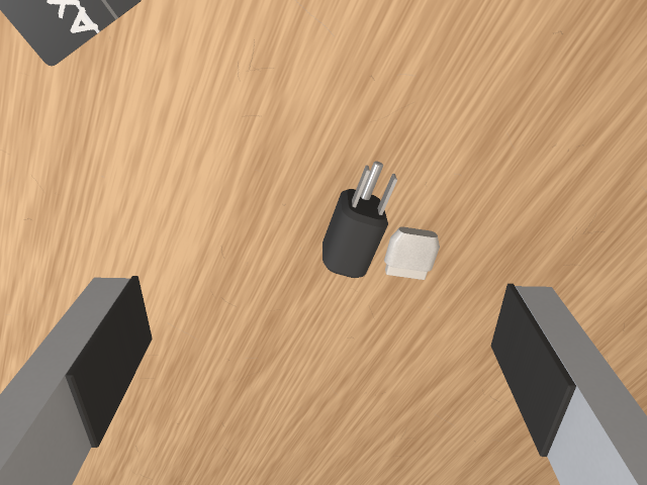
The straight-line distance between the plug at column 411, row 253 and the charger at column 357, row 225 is 0.05 m.
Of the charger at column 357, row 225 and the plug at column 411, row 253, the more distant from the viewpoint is the plug.
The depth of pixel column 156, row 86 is 0.20 m.
